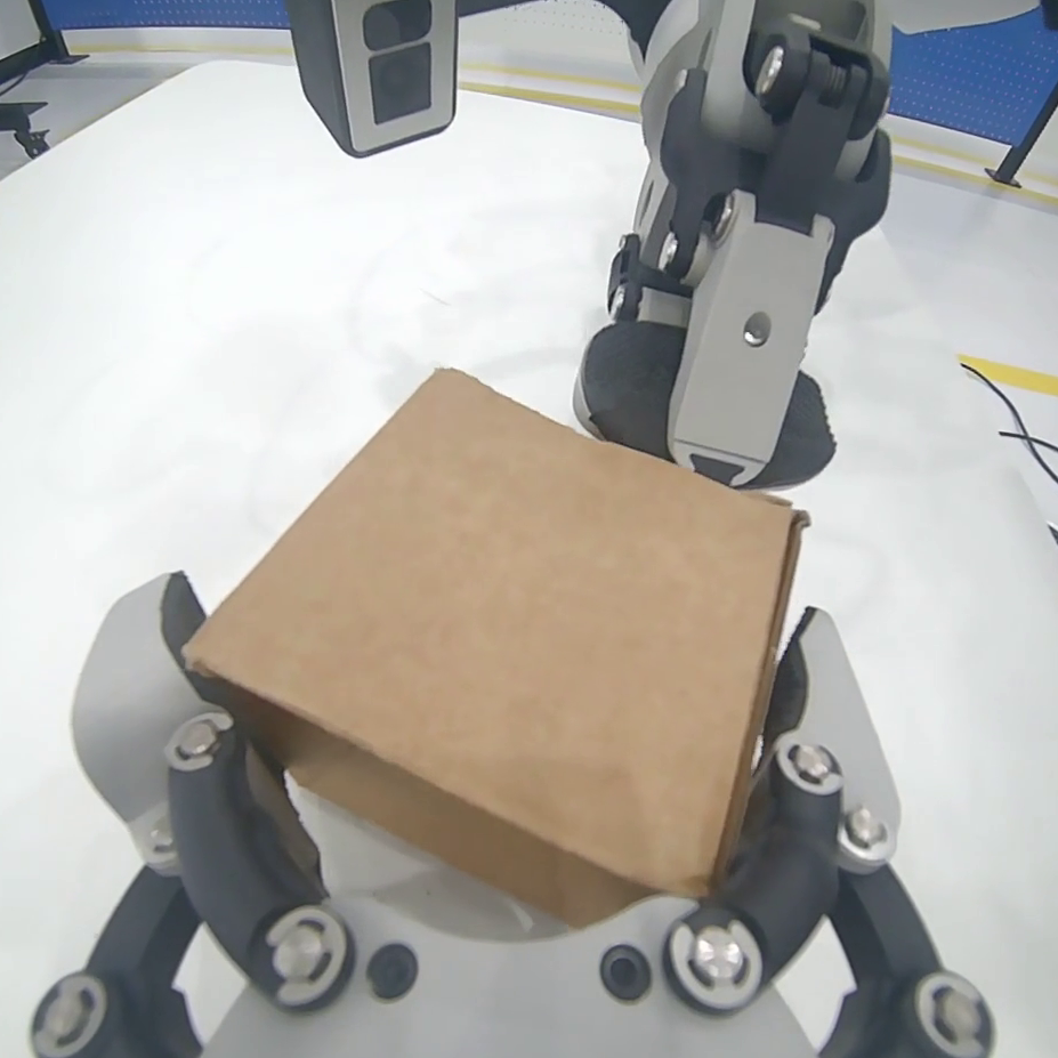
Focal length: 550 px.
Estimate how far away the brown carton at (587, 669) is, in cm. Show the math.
Physical size ≈ 8.1 cm
Opposite edges: (293, 525), (752, 750)
Apparent size = √((752 - 293)² + (750 - 525)²) = 511 px
Distance = focal length × physical size / apparent size = 550 × 8.1 / 511 = 8.7 cm
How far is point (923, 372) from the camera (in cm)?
29.3
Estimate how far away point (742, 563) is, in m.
0.10
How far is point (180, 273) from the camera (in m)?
0.27
